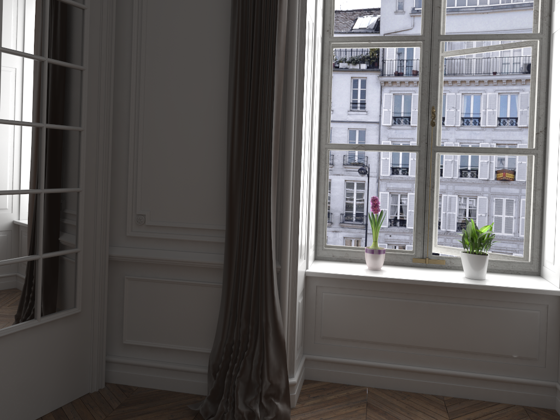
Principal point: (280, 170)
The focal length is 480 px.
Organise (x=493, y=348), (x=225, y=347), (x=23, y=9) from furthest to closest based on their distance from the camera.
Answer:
1. (x=493, y=348)
2. (x=225, y=347)
3. (x=23, y=9)

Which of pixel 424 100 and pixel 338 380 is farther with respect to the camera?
pixel 424 100

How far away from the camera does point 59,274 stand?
257 cm

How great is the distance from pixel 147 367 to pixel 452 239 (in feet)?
13.8

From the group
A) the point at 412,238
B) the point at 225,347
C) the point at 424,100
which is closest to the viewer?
the point at 225,347

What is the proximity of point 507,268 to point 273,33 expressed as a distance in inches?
82.4

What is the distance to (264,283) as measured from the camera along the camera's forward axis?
2601 mm

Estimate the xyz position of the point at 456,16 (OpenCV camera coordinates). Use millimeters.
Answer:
(2150, -1885, 5894)

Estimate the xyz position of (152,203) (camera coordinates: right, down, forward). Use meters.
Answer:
(-0.76, 0.20, 2.88)

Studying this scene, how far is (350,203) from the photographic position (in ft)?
20.1

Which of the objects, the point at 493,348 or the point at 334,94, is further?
the point at 334,94

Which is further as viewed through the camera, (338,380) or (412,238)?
(412,238)

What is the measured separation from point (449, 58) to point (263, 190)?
420 cm

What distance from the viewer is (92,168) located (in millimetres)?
2740

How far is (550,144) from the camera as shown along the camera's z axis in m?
3.01

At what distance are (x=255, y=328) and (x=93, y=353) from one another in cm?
96

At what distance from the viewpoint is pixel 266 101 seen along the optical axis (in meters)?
2.65

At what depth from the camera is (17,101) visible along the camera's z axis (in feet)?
7.63

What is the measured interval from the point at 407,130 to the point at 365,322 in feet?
11.6

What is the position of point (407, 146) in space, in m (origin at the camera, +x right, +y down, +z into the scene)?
(0.85, -0.16, 3.23)

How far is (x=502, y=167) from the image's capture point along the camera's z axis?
5.74 meters

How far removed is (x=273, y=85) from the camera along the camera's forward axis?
2647mm

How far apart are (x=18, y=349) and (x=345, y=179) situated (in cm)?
439
